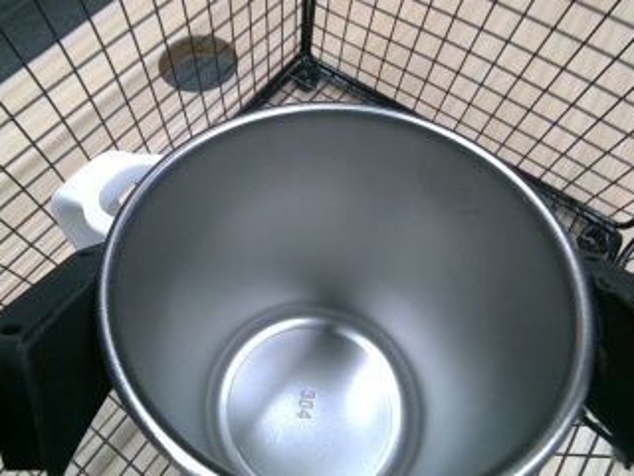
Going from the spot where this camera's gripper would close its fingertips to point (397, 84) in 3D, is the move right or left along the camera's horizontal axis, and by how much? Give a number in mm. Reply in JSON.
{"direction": "right", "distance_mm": 46}

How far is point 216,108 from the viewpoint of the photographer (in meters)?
0.249

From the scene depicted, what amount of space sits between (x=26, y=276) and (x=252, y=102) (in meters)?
0.149

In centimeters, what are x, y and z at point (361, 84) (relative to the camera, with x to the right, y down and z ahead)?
(2.6, -9.0, 25.4)

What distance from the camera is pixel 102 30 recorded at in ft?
0.892

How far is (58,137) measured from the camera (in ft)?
0.769

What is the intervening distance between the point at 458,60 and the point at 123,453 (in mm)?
286

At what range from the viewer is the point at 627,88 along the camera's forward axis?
0.283m

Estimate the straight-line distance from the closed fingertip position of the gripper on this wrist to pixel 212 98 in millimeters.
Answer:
178

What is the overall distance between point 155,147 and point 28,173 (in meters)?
0.069

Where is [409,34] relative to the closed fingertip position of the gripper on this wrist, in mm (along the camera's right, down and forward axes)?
(58, -142, 174)

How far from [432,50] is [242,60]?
12.3 centimetres

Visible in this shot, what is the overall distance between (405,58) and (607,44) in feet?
0.465

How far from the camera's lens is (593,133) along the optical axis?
0.261m

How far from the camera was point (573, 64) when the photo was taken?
0.290m

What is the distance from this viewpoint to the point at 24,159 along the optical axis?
0.741 feet

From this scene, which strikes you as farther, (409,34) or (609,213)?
(409,34)

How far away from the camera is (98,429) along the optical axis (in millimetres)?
170

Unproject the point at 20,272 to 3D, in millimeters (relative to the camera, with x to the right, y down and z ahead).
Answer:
(-144, 17, 199)

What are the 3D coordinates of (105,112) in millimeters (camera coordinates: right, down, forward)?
(-123, -74, 244)

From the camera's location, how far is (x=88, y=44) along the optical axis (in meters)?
0.266

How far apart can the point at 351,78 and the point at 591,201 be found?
0.481ft
